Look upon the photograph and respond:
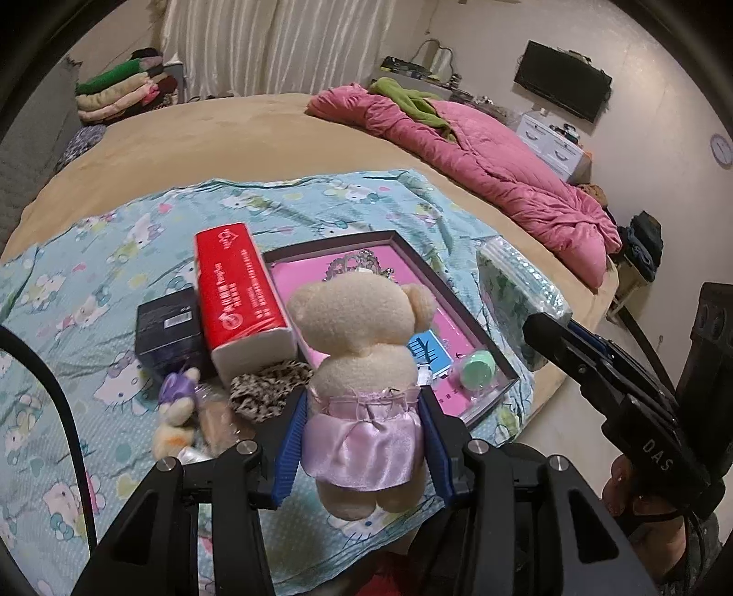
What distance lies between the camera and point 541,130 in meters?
1.364

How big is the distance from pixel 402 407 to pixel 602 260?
2.704 feet

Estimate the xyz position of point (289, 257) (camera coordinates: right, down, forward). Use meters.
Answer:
(-0.103, -0.087, 0.373)

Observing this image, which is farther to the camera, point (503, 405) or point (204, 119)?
point (204, 119)

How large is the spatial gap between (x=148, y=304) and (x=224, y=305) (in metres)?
0.109

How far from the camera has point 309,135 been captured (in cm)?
76.3

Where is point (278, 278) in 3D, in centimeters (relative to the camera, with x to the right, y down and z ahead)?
(-11.2, -5.6, 35.3)

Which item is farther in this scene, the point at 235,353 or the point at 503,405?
the point at 503,405

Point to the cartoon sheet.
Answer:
[92, 257]

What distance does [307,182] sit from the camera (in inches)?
21.64

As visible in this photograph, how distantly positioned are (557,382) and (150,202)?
0.837 meters

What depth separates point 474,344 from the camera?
0.369 meters

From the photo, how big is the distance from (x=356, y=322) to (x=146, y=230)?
0.494 m

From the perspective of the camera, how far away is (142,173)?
47.0cm

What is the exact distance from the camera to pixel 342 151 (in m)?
0.717

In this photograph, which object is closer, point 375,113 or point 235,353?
point 235,353

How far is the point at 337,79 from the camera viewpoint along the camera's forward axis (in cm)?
214.4

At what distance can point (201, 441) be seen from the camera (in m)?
0.206
